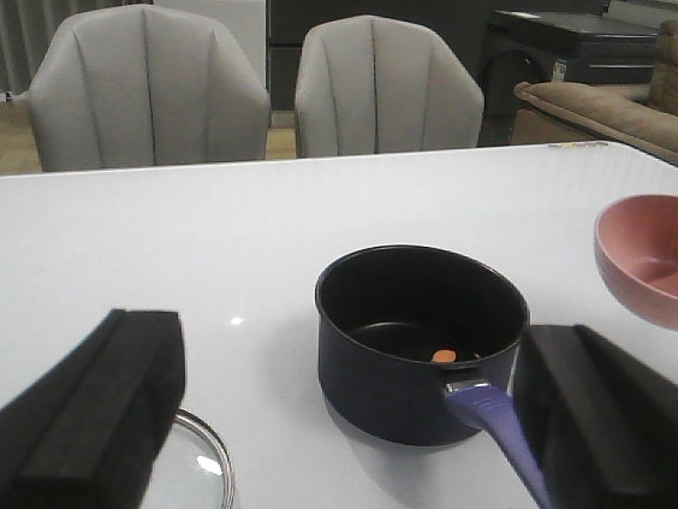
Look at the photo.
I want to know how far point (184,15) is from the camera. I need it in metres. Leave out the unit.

1.32

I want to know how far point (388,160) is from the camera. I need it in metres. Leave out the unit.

0.99

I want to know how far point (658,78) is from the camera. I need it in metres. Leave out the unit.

1.92

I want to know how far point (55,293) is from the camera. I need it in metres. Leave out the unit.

0.61

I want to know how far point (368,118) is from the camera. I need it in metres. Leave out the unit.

1.45

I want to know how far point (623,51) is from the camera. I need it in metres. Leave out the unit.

1.97

